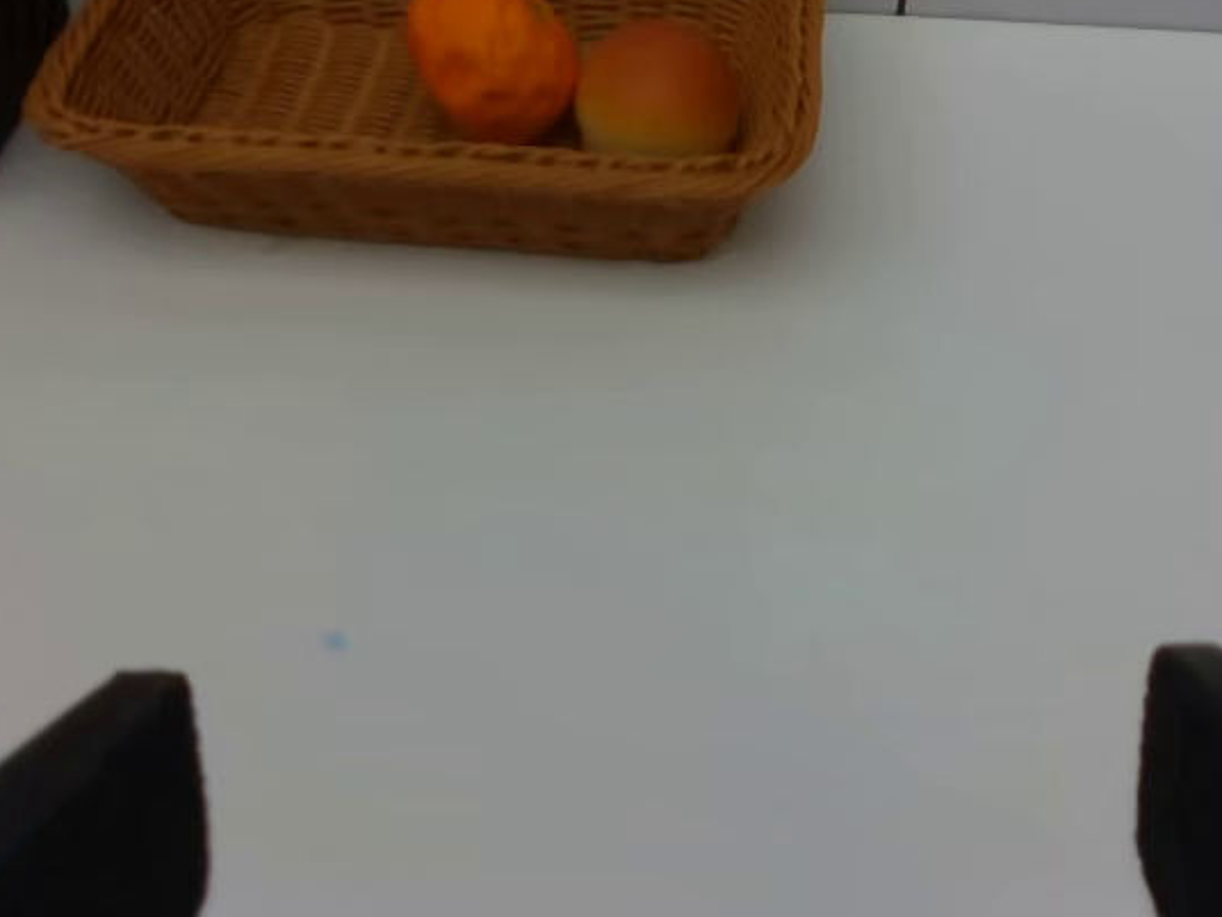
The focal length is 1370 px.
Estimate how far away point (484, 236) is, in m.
0.50
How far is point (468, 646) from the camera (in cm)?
39.1
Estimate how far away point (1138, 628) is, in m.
0.39
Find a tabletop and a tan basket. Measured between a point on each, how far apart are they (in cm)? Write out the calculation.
Tabletop: pixel (856, 416), depth ≈ 44.7 cm
Tan basket: pixel (422, 199), depth ≈ 48.1 cm
Gap across the image ≈ 16.4 cm
Depth gap = 48.1 - 44.7 = 3.4 cm
Straight-line distance = sqrt(gap across the image^2 + depth gap^2) = sqrt(16.4^2 + 3.4^2) = 16.7 cm
